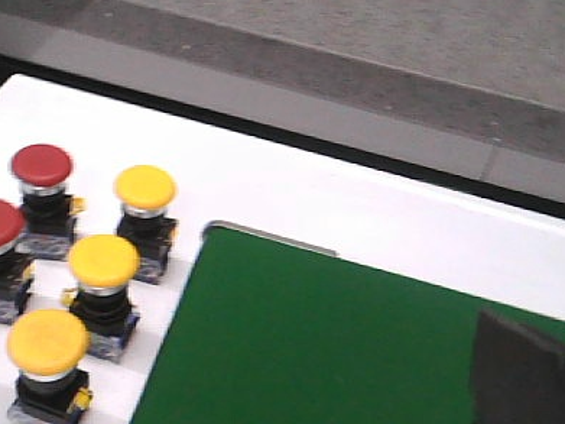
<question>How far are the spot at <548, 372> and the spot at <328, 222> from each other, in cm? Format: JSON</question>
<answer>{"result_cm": 45.8}</answer>
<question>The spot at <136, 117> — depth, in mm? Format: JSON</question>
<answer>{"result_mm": 604}</answer>
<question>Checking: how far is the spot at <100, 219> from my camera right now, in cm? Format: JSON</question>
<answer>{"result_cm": 50.6}</answer>
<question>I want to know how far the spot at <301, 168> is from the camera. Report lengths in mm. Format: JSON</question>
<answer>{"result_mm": 590}</answer>
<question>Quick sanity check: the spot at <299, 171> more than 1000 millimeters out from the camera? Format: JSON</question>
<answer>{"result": false}</answer>
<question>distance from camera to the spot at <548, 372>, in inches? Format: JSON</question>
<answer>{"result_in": 3.5}</answer>
